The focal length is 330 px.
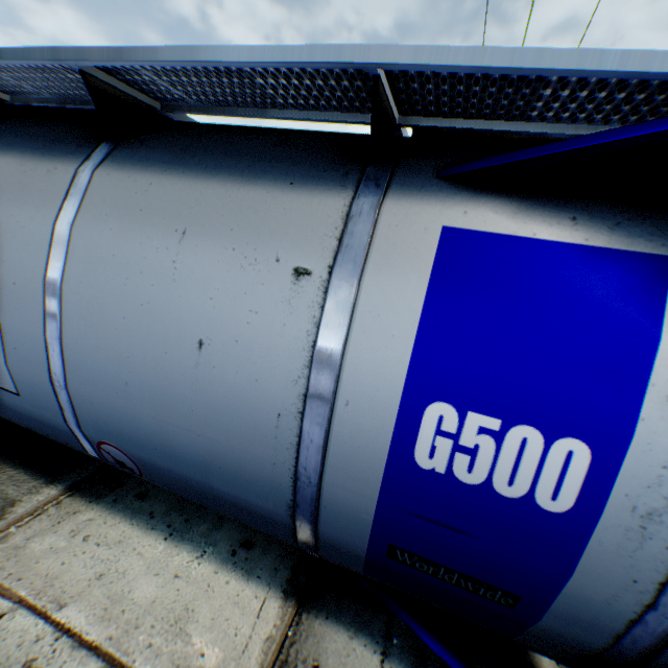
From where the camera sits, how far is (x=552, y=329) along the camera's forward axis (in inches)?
46.4

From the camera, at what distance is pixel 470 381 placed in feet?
4.10

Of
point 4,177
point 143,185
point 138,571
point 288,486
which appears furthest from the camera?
point 138,571

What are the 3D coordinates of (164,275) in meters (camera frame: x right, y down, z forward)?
(-0.83, -0.29, 1.64)

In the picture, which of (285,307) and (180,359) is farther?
(180,359)

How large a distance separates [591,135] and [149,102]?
7.96ft

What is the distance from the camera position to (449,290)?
128cm

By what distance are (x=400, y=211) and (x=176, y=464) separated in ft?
5.90

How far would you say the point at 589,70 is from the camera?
1.08 meters

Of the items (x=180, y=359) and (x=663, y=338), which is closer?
(x=663, y=338)

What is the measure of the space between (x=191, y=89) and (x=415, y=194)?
1.46m

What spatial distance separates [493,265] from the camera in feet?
4.13

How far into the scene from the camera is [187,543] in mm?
2451

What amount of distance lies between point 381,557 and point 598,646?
912 mm

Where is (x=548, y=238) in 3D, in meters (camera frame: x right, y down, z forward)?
(0.79, -0.35, 1.23)

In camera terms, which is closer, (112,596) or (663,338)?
(663,338)

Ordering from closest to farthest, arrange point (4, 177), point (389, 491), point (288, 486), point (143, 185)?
point (389, 491), point (288, 486), point (143, 185), point (4, 177)

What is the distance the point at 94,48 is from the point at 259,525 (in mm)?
2626

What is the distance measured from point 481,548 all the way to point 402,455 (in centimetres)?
50

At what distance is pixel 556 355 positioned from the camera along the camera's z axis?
1174mm

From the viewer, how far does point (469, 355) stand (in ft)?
4.11

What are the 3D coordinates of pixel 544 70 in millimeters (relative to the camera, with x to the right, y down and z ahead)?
(703, -882, 1117)

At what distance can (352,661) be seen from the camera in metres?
1.91
